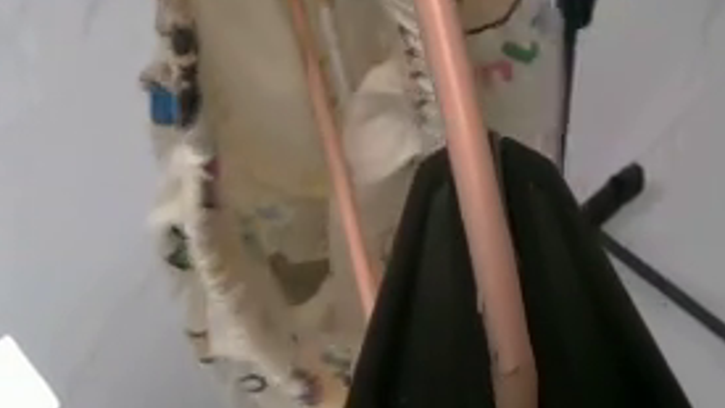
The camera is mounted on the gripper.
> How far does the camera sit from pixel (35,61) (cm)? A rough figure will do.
156
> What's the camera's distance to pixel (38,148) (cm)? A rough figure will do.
145
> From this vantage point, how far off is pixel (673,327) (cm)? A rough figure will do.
115
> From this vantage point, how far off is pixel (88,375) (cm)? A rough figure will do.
121
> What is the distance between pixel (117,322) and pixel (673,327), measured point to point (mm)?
787
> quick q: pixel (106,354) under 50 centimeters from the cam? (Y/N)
N.
